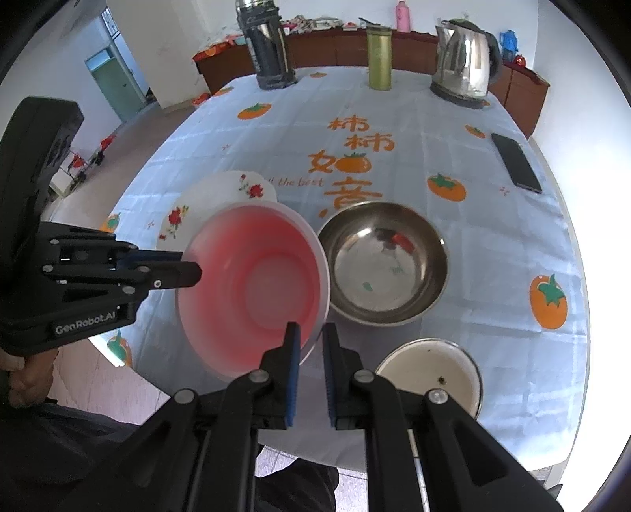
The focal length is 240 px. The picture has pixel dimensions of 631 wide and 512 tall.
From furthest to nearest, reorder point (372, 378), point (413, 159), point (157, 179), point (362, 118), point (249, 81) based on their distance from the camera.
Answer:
point (249, 81)
point (157, 179)
point (362, 118)
point (413, 159)
point (372, 378)

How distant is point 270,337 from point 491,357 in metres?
0.235

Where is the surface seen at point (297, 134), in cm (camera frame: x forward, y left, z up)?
(41.4, 2.2, 26.2)

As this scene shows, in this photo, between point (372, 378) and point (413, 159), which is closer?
point (372, 378)

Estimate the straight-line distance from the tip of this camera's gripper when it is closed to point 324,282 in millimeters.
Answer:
31

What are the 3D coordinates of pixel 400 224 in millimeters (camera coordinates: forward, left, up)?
(231, -93, 46)

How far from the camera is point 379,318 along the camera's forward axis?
0.196 metres

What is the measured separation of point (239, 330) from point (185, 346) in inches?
5.25

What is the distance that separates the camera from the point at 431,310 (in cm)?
23.3

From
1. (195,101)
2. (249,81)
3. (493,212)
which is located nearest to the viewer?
(493,212)

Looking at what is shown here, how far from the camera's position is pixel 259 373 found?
0.261 feet

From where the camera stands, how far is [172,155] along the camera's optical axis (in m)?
0.487

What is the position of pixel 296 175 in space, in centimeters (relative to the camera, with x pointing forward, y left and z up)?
(35.8, 1.9, 14.8)

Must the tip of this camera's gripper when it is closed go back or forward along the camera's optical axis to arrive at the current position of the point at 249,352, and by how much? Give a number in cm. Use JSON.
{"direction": "forward", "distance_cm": 4.4}

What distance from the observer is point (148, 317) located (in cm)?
28.9

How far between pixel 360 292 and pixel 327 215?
12.0 centimetres

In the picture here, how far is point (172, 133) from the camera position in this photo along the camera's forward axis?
56.3cm

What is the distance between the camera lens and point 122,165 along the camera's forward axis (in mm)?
2430

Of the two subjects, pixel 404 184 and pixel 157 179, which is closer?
pixel 404 184

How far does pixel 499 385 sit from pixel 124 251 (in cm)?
36.5

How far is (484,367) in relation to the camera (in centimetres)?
19.3

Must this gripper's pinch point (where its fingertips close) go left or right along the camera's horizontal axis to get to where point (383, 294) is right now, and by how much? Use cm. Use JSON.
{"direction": "right", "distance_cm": 7.2}

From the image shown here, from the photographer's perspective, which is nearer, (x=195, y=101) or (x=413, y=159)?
(x=413, y=159)

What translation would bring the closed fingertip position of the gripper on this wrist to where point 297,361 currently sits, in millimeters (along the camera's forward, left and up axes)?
(-34, 6, -2)

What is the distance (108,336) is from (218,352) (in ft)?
0.985

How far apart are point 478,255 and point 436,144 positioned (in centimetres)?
23.2

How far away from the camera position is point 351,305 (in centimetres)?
21.8
